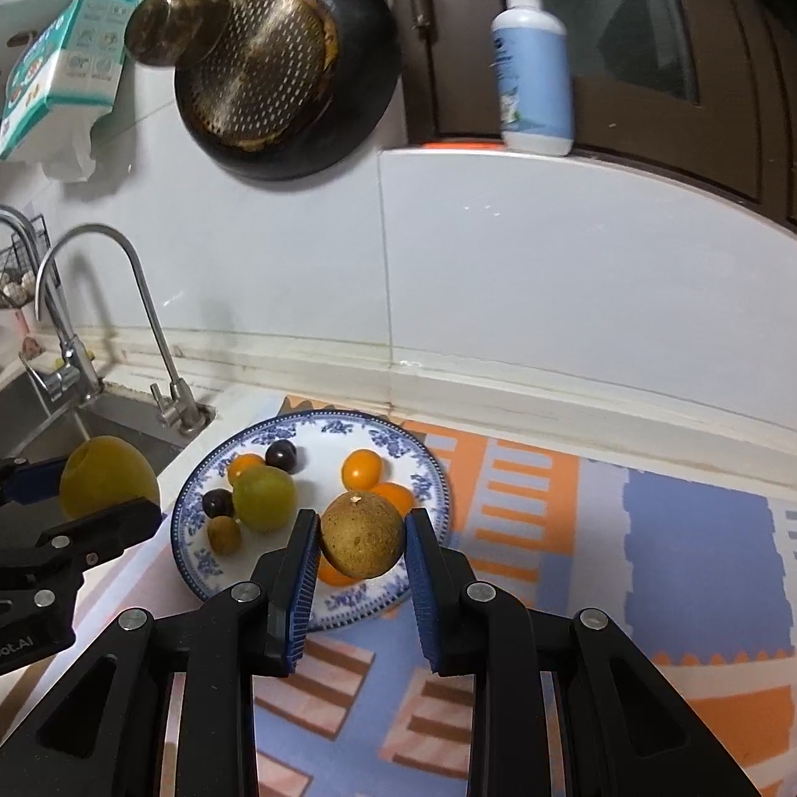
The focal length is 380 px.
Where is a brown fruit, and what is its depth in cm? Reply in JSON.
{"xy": [361, 526], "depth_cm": 10.7}
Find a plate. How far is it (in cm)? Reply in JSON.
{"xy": [323, 436], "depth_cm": 35.0}
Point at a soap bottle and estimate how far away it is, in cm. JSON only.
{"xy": [523, 130], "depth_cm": 20.8}
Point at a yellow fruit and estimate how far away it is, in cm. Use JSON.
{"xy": [105, 473], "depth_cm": 13.0}
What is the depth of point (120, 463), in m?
0.136
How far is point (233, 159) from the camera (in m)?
0.268
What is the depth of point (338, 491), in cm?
30.0
